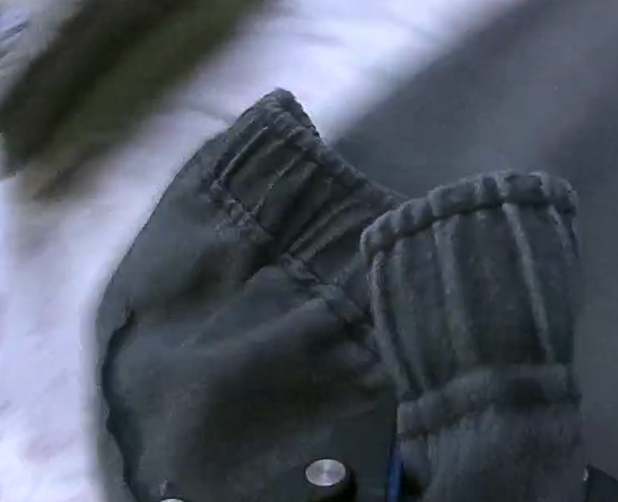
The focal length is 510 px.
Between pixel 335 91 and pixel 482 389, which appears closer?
pixel 482 389

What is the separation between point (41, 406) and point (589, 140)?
0.411 metres

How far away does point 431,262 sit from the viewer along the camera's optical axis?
0.079m

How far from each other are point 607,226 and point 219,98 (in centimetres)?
30.4

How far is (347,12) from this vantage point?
35.6 centimetres

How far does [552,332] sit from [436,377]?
2.0 cm

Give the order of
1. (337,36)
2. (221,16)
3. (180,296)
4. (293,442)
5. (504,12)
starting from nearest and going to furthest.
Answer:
1. (293,442)
2. (180,296)
3. (504,12)
4. (337,36)
5. (221,16)

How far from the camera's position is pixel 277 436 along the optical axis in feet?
0.541

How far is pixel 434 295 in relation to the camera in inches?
3.06

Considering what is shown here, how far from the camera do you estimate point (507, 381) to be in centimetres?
7.1

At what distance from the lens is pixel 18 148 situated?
1.412 feet

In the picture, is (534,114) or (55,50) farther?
(55,50)

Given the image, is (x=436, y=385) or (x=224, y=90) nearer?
(x=436, y=385)

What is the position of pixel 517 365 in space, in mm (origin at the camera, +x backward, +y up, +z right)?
(-71, -18, 31)

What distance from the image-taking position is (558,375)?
71 millimetres

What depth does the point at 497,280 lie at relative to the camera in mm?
76

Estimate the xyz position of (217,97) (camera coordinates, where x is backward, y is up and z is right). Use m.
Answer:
(-0.391, 0.120, -0.077)

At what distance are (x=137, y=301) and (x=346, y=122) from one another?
165 millimetres

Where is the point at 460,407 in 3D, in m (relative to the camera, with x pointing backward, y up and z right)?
(-0.072, -0.024, 0.022)

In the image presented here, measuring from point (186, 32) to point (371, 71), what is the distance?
199mm

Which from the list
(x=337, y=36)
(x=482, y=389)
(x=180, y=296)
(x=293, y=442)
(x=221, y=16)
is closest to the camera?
(x=482, y=389)

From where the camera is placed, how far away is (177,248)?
0.209 m

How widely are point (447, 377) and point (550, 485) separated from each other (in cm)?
2.3
